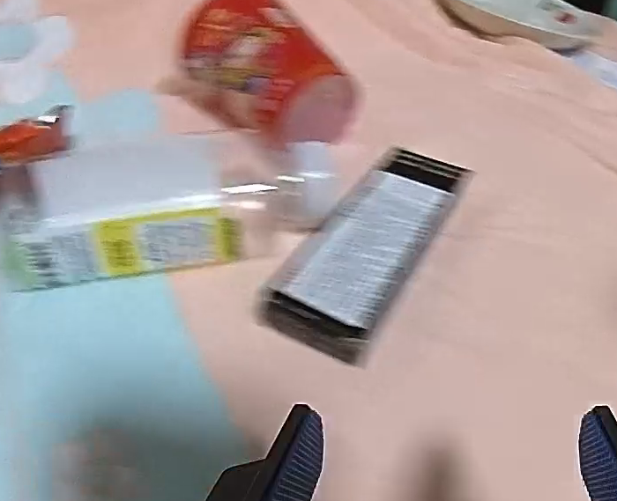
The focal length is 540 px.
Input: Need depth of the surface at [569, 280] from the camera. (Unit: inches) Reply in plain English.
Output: The range from the camera to the surface at [569, 280] is 9.5 in.
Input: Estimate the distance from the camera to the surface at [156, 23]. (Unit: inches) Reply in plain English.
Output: The photo places the surface at [156, 23] at a depth of 15.9 in.
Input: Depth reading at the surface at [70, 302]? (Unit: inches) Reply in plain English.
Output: The distance between the camera and the surface at [70, 302] comes out to 9.2 in.
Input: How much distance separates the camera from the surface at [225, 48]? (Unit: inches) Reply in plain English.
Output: From the look of it, the surface at [225, 48] is 11.6 in from the camera.
